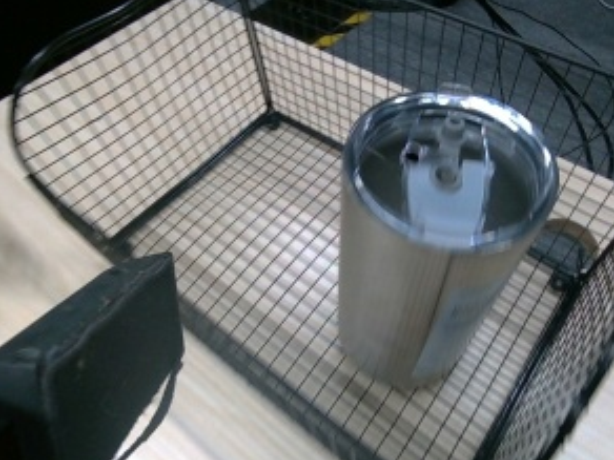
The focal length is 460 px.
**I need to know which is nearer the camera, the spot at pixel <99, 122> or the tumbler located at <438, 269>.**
tumbler located at <438, 269>

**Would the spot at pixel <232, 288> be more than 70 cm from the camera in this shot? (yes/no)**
no

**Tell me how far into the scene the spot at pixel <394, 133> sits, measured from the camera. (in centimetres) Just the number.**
19.3

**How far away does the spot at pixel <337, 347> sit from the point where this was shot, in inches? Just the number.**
12.5

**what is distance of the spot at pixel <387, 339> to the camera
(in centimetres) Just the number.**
23.2

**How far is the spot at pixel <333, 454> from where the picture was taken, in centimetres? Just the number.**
28.0

